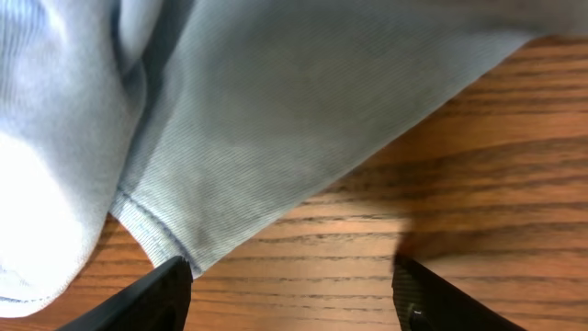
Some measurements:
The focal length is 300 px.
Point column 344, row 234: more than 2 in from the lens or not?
Yes
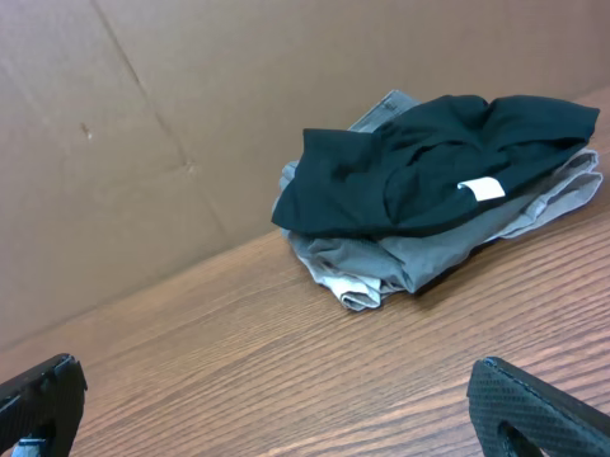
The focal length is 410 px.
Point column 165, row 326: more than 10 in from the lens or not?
Yes
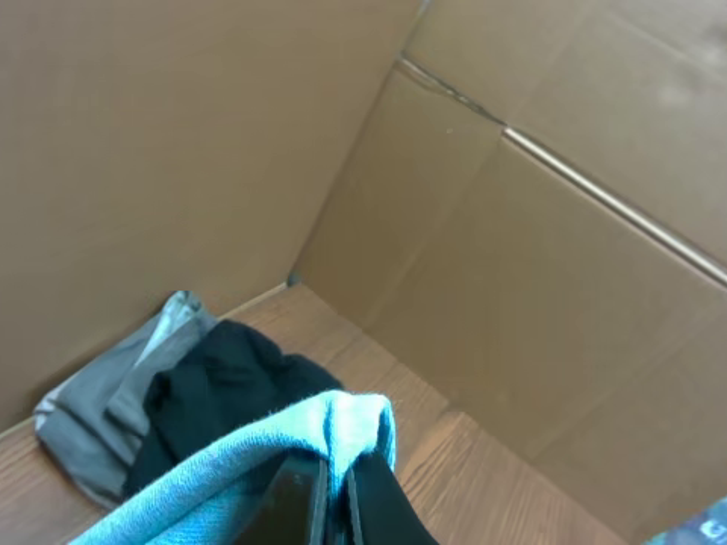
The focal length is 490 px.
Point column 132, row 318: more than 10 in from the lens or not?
Yes
